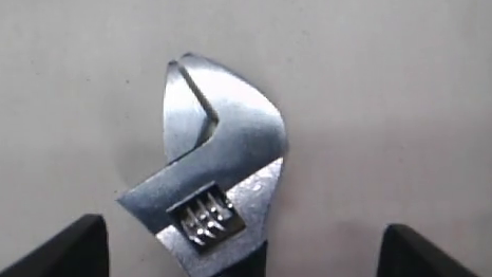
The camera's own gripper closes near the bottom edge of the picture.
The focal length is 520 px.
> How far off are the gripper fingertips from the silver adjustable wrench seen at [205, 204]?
Right now, the silver adjustable wrench seen at [205, 204] is 26 mm from the gripper tips.
